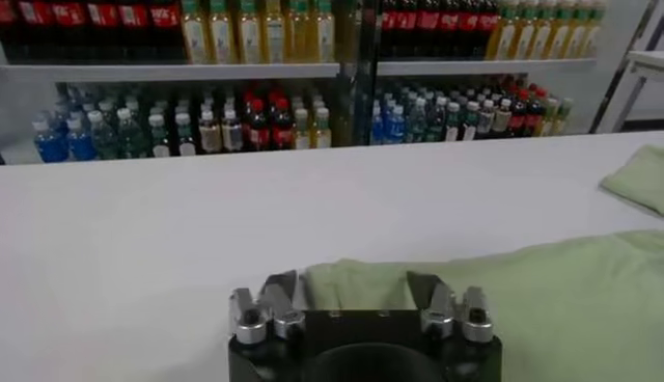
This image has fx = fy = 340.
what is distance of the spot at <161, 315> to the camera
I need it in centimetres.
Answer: approximately 21 centimetres
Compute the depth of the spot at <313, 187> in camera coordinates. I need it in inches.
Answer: approximately 13 inches
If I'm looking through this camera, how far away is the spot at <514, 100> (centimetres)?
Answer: approximately 128 centimetres
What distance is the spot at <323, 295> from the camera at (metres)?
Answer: approximately 0.23 metres
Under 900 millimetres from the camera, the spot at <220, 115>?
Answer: no
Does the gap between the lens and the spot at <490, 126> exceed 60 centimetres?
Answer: yes
